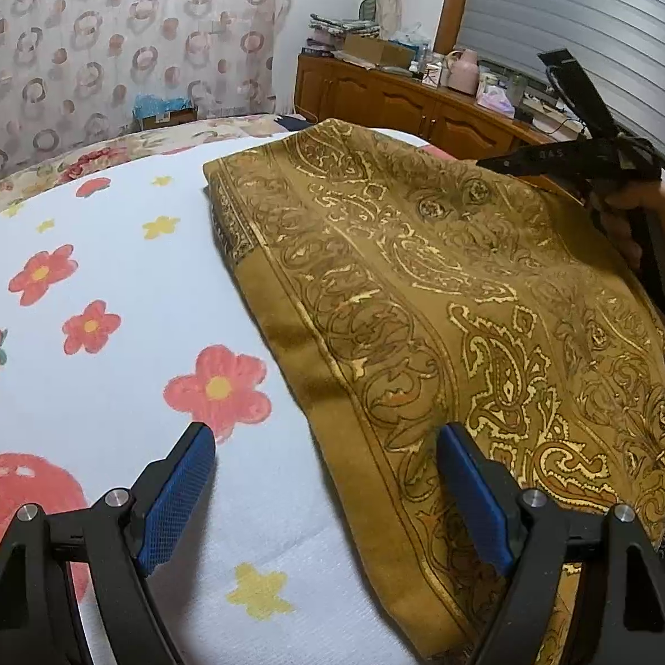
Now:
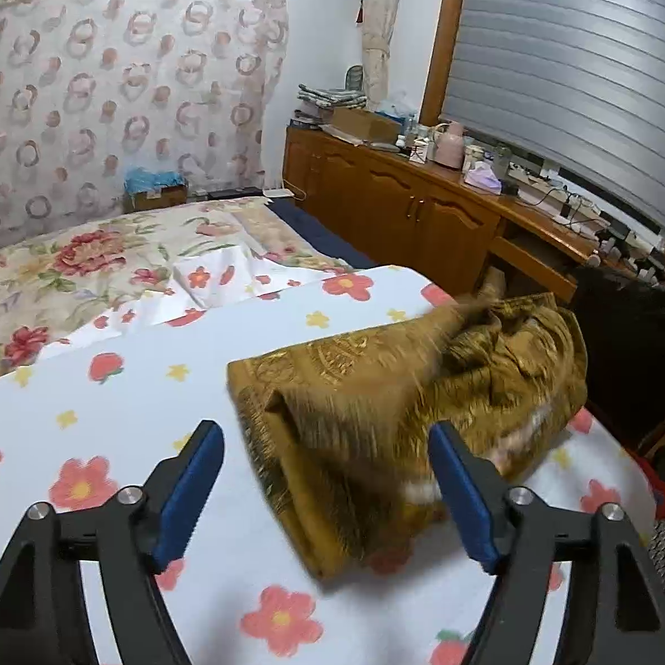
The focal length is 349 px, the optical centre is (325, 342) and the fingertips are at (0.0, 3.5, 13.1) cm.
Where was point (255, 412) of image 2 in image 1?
[223, 194]
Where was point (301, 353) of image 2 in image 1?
[277, 149]
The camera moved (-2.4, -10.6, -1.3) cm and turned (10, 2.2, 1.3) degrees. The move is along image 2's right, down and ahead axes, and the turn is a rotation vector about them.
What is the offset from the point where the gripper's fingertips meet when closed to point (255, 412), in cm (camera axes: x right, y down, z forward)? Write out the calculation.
Match in image 1: (223, 194)
Lens distortion: too large to triangulate
Depth by eye ~ 21.6 cm
Right of the camera ~ -4.5 cm
Down from the camera ~ 4.5 cm
Offset = (right, down, depth) - fingertips = (-4.5, 4.5, 21.6) - (0.0, 3.5, 13.1) = (-4.5, 1.0, 8.5) cm
Would the fingertips close on that exact spot? no
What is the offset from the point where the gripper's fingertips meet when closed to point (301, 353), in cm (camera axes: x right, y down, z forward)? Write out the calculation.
Match in image 1: (277, 149)
Lens distortion: too large to triangulate
Depth by eye ~ 25.4 cm
Right of the camera = (x - centre x) * depth / focal length = (301 - 325) * 25.4 / 349 = -1.7 cm
Down from the camera = (y - centre y) * depth / focal length = (353 - 342) * 25.4 / 349 = 0.8 cm
Offset = (right, down, depth) - fingertips = (-1.7, 0.8, 25.4) - (0.0, 3.5, 13.1) = (-1.7, -2.7, 12.3) cm
Would the fingertips close on that exact spot? no
